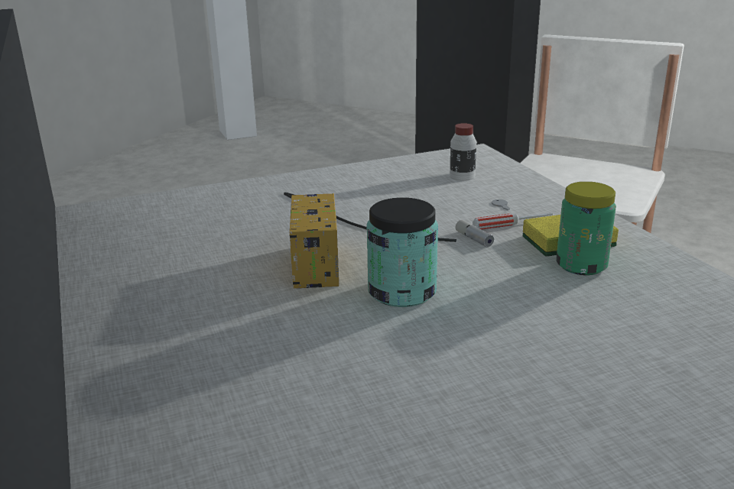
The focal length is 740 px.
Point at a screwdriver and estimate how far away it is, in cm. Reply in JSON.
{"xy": [501, 220], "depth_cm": 108.3}
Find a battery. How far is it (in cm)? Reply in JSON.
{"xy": [475, 233], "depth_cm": 103.9}
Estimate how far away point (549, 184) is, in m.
1.250
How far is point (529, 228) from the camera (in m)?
1.034
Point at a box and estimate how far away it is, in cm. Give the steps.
Position in the image: (313, 241)
Opposite edges: (289, 242), (336, 239)
Span in pixels = sqrt((336 - 289)^2 + (242 - 239)^2) = 47 px
Physical span ≈ 5.7 cm
Depth = focal length * physical span / span in pixels = 740 * 5.7 / 47 = 89.7 cm
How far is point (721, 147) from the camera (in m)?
3.907
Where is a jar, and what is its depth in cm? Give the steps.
Position in the image: (586, 228)
Opposite edges: (581, 274), (591, 182)
Span in pixels = sqrt((591 - 581)^2 + (274 - 182)^2) = 93 px
Physical span ≈ 11.9 cm
Depth = focal length * physical span / span in pixels = 740 * 11.9 / 93 = 94.7 cm
